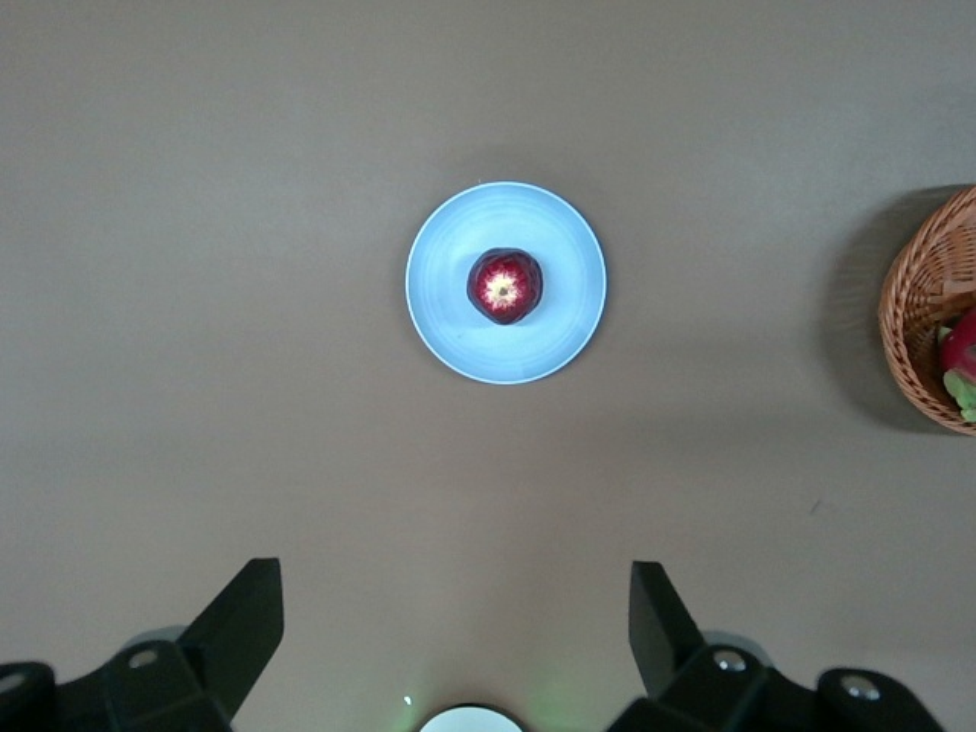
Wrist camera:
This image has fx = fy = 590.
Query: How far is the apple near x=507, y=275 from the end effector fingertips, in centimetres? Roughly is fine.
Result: about 39 centimetres
